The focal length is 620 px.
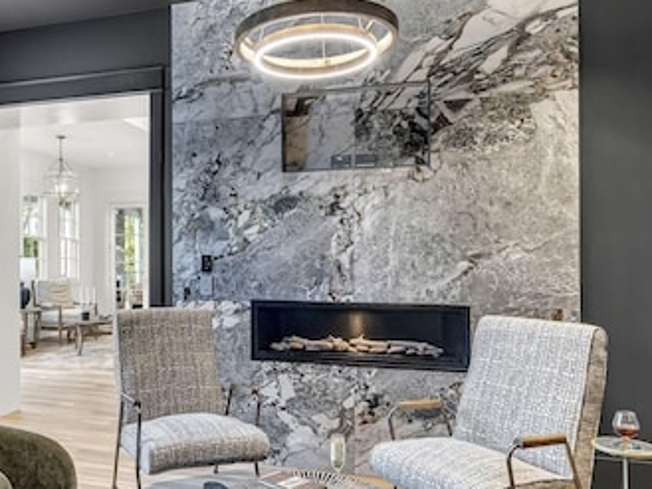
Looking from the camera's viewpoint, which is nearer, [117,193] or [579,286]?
[579,286]

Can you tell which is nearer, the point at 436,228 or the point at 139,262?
the point at 436,228

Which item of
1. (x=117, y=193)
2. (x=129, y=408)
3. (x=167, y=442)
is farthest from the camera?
(x=117, y=193)

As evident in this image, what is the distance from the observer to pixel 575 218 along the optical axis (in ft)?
12.1

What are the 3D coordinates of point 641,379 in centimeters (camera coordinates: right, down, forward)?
(164, 72, 366)

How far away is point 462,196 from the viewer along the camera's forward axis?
3.78 metres

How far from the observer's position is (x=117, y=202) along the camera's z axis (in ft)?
35.3

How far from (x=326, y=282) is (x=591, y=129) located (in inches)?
66.1

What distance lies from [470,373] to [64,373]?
189 inches

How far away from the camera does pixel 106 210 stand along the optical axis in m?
10.8

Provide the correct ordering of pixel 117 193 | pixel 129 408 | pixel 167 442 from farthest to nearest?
pixel 117 193 → pixel 129 408 → pixel 167 442

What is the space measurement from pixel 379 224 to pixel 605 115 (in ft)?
4.33

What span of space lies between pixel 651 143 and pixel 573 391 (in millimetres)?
1566

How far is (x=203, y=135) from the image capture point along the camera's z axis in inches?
160

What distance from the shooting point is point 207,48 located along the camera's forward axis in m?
4.06

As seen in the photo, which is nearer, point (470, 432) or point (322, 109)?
point (470, 432)

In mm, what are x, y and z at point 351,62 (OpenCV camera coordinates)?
(93, -792, 2777)

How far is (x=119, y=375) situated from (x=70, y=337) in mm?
6543

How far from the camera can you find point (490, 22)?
3773 millimetres

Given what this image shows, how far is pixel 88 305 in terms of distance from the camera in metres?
9.07

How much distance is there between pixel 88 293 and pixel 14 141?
5.34 m

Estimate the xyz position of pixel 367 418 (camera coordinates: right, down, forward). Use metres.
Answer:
(0.23, 1.05, 3.83)

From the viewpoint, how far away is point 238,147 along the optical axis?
4.01 m
